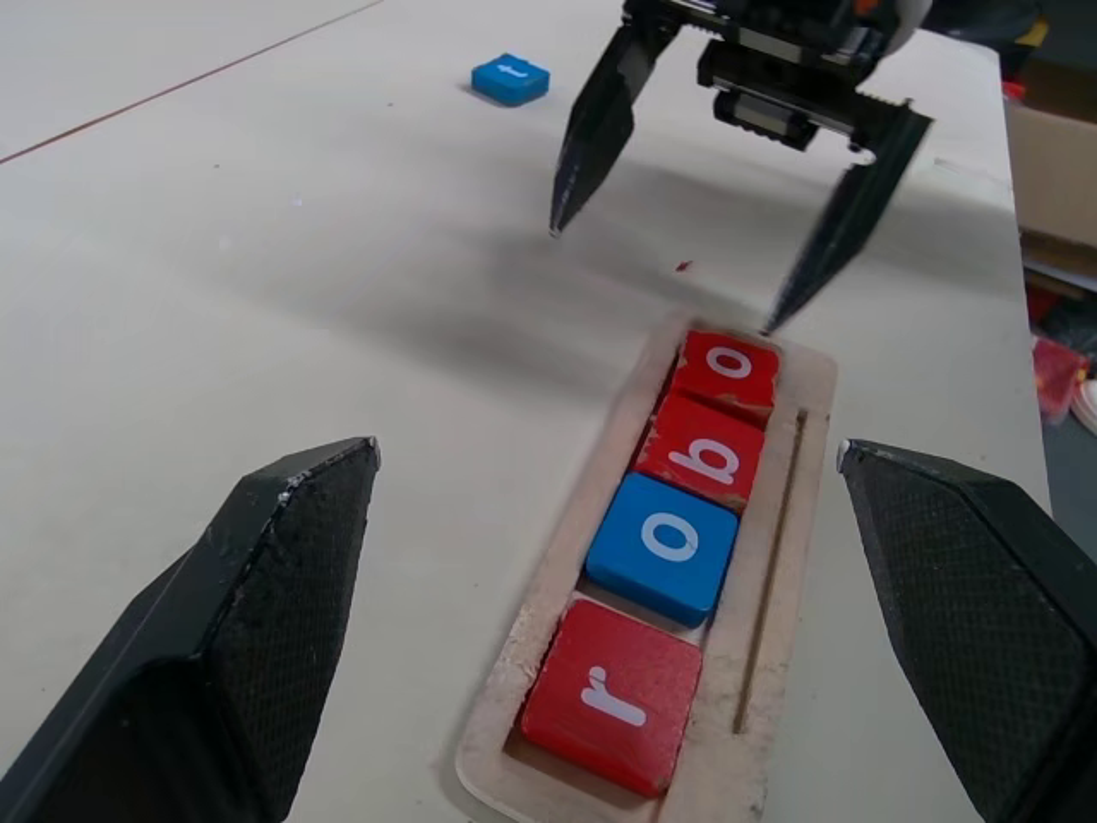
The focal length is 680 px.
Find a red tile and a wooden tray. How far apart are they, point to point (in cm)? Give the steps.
Red tile: at (607, 707), depth ≈ 13.7 cm
Wooden tray: at (508, 772), depth ≈ 13.2 cm
Gap across the image ≈ 2.3 cm
Depth gap = 13.7 - 13.2 = 0.5 cm
Distance = √(gap across the image² + depth gap²) = √(2.3² + 0.5²) = 2.4 cm
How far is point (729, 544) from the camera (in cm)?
17.0
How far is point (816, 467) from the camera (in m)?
0.199
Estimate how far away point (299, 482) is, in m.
0.077
